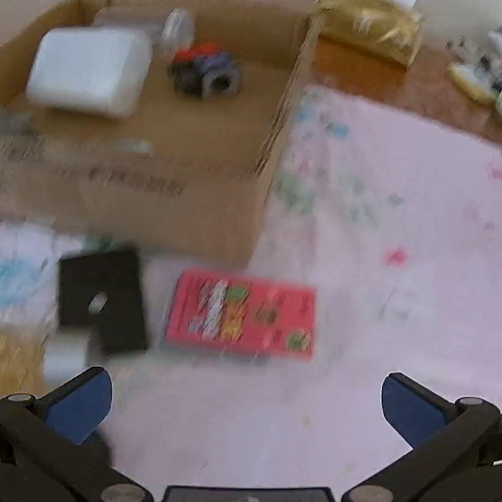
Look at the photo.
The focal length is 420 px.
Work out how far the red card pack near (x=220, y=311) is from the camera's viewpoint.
Depth: 224 millimeters.
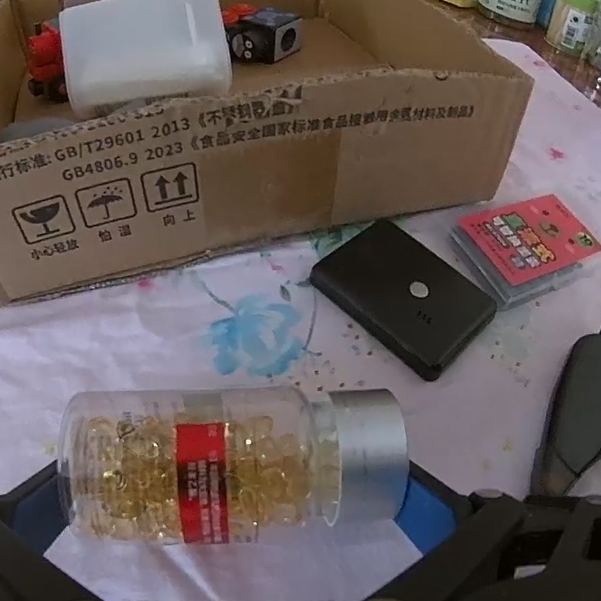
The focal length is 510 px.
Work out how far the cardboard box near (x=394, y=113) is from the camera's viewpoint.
Depth: 172 millimeters.
